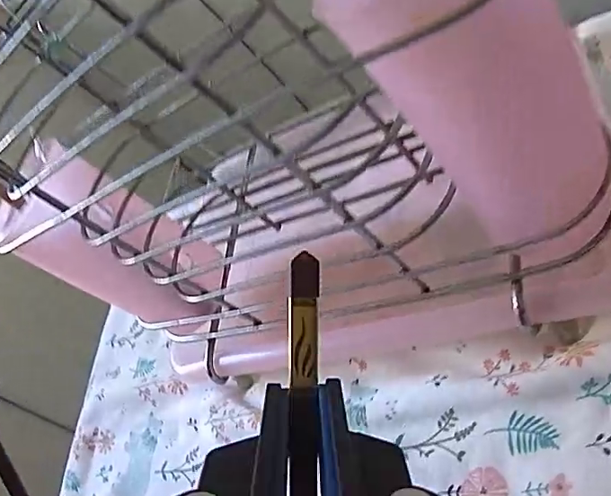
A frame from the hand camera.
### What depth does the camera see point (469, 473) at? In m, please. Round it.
0.21 m from the camera.

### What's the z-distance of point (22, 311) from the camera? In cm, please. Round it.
Around 90 cm.

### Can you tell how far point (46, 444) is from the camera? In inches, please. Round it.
I'd say 34 in.

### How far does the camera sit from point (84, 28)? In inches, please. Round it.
Approximately 41 in.

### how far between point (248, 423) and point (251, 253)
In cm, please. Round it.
About 9 cm.

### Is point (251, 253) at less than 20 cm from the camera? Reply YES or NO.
NO

